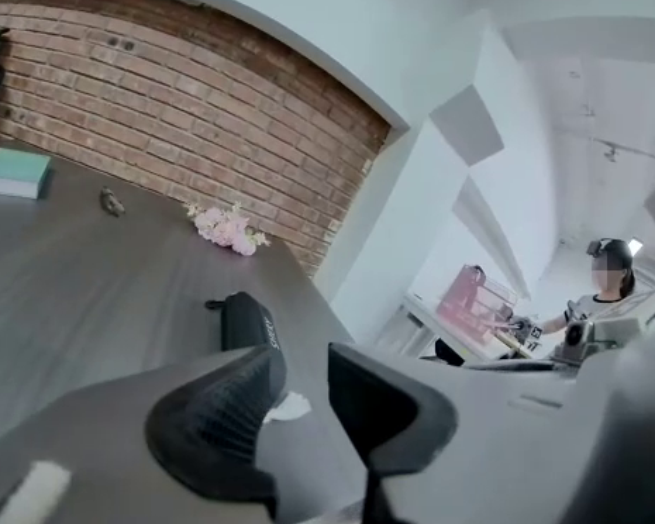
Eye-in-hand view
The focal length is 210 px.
(1) distance from camera to the case at pixel x=251, y=320? Use inches.
Solution: approx. 9.2 in
(2) Tell me how far into the scene pixel x=275, y=72 sits, measured from the camera. Use inches.
Solution: approx. 22.4 in
(3) Checking: how far is the case at pixel x=251, y=320 from pixel x=275, y=72? Use inches.
Solution: approx. 32.1 in
(4) Of the two, pixel x=210, y=175 and pixel x=485, y=269, which is closest to the camera?
Solution: pixel x=210, y=175
(5) Which one's nearer, pixel x=275, y=111 or pixel x=376, y=297?
Solution: pixel x=275, y=111
(6) Pixel x=211, y=82 closer than 40 in to the lens? True or false?
Solution: true
